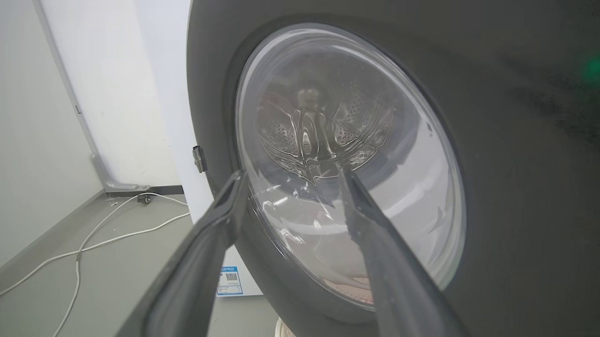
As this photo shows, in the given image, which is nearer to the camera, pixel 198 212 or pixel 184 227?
pixel 198 212

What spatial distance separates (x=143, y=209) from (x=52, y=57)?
715 millimetres

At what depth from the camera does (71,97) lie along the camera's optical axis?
948 millimetres

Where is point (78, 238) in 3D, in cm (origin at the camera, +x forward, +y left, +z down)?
(90.5, 89.0, 31.1)

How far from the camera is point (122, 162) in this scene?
108.6cm

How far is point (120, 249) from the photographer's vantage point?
0.850 metres

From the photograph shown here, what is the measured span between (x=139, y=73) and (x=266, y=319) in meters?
1.001

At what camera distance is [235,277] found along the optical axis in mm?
586

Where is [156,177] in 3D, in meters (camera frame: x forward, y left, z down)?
(1.122, 0.690, 0.075)

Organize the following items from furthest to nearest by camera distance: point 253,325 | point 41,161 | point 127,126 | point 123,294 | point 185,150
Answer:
point 127,126 → point 41,161 → point 123,294 → point 253,325 → point 185,150

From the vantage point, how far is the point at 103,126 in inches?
39.96

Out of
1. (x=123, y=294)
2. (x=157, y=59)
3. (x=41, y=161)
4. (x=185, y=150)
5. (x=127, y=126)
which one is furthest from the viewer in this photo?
(x=127, y=126)

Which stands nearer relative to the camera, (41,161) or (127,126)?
(41,161)

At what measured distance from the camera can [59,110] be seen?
902mm

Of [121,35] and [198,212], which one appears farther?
[121,35]

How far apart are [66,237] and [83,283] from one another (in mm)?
337

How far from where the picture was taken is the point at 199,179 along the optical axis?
461mm

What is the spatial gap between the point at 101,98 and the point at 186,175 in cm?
85.1

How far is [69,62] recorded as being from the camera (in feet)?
2.939

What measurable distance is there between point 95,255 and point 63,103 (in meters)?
0.640

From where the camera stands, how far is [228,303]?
63.2 cm

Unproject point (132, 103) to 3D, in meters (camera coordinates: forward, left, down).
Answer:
(0.969, 0.703, -0.252)

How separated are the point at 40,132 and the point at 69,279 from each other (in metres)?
0.551
